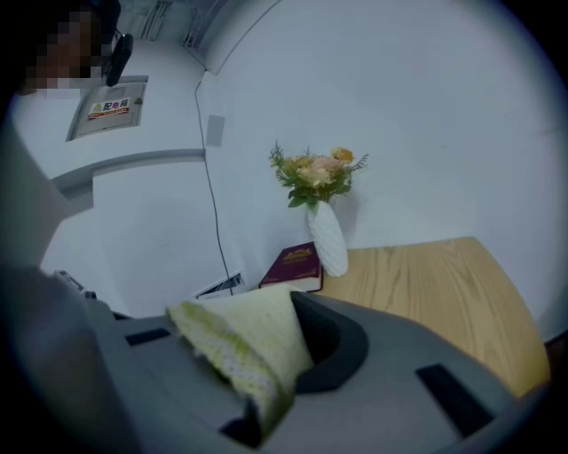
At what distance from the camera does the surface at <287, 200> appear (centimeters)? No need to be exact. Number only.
53
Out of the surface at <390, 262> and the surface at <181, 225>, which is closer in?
surface at <390, 262>
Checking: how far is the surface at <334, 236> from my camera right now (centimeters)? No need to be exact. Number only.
29
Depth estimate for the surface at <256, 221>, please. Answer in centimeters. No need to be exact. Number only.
69
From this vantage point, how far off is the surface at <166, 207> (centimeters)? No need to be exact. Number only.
54
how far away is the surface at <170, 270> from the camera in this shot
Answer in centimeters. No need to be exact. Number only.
52
